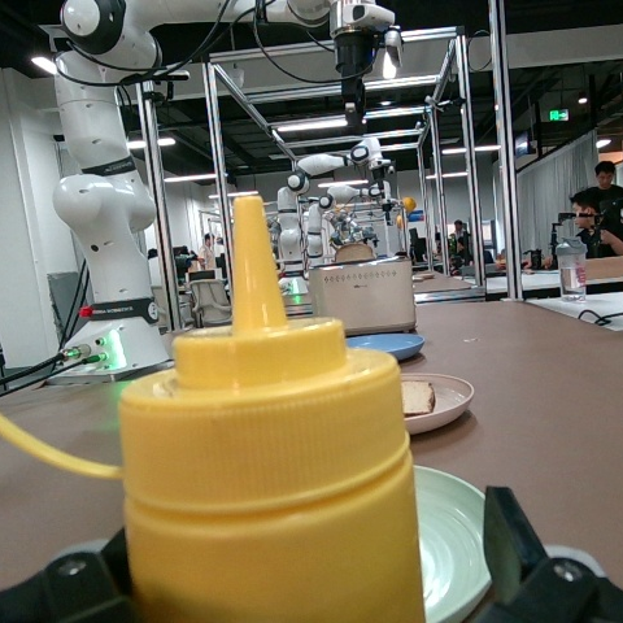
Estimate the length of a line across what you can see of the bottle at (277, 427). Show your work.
Actual span ≈ 6.3 cm
Opposite edges: (127, 554), (371, 350)
Span in the image = √((371 - 127)² + (554 - 350)²) = 318 px
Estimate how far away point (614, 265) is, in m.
2.43
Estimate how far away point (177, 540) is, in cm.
8.7
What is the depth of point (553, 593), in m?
0.10
